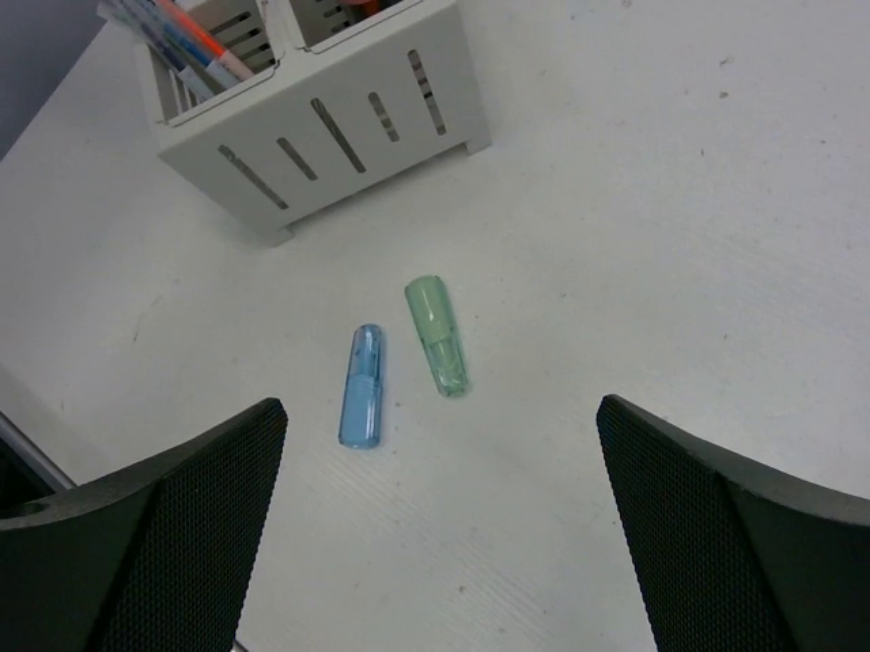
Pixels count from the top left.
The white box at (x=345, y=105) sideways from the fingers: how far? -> 5.8 cm to the left
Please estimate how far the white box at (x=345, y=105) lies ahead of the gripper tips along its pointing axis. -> Approx. 22.3 cm
